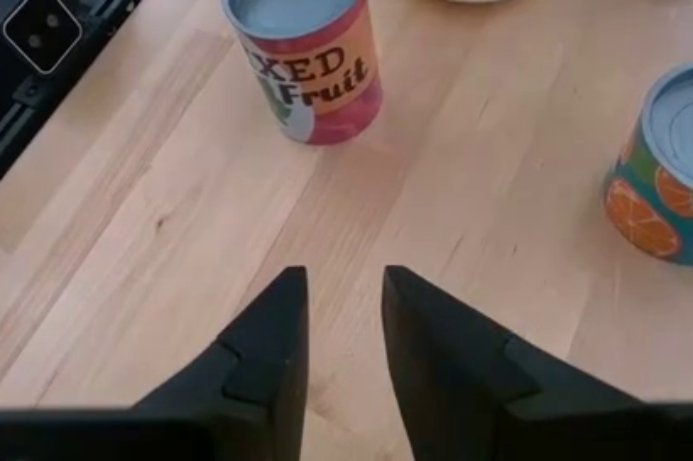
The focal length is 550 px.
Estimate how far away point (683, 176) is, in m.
0.188
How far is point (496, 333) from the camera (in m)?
0.076
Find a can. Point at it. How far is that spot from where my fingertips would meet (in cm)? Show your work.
Where the fingertips would meet: pixel (353, 294), depth ≈ 10.9 cm
Can: pixel (294, 0), depth ≈ 24.2 cm
Ahead = object depth − fingertip depth = 24.2 − 10.9 = 13.3 cm
Right of the fingertips ≈ -1.3 cm
Down from the fingertips ≈ -10.7 cm
Total distance = √(ahead² + right² + down²) = √(13.3² + (-1.3)² + (-10.7)²) = 17.1 cm
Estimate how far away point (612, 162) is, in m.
0.256
